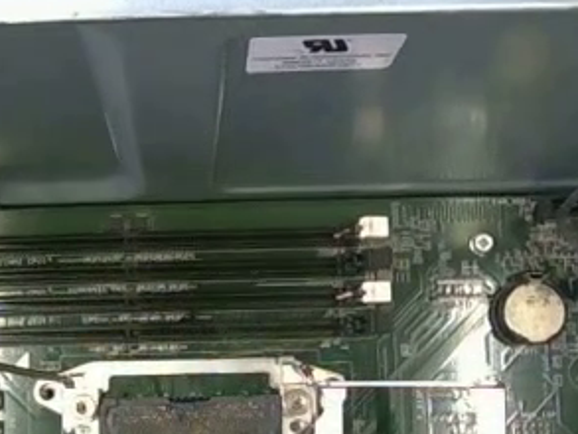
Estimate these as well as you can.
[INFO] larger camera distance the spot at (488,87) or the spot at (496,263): the spot at (496,263)
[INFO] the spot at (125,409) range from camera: 25 cm
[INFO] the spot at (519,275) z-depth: 27 cm
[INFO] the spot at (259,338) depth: 26 cm
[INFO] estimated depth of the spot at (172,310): 26 cm
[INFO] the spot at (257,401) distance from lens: 25 cm
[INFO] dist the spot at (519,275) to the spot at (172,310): 11 cm
